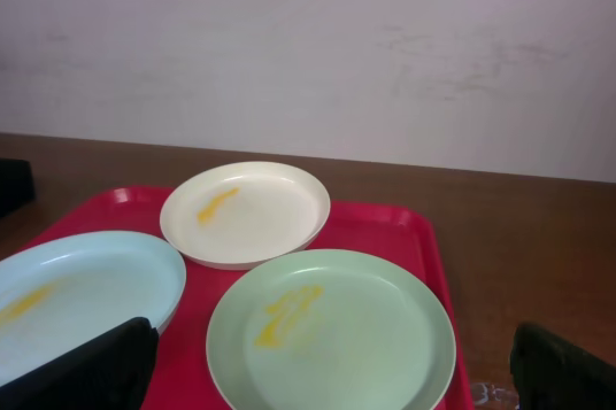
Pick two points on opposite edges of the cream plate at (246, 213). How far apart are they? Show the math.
Physical size ≈ 18.4 cm
Edges: (172, 242), (321, 182)
Size in the image = sqrt((321 - 172)^2 + (242 - 182)^2) = 161 px
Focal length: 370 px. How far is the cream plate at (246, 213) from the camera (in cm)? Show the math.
Distance = focal length * physical size / size in the image = 370 * 18.4 / 161 = 42.3 cm
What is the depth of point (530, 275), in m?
0.378
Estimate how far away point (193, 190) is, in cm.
44.7
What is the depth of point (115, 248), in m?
0.369
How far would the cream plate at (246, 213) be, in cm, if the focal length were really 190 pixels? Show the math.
Distance = focal length * physical size / size in the image = 190 * 18.4 / 161 = 21.7 cm
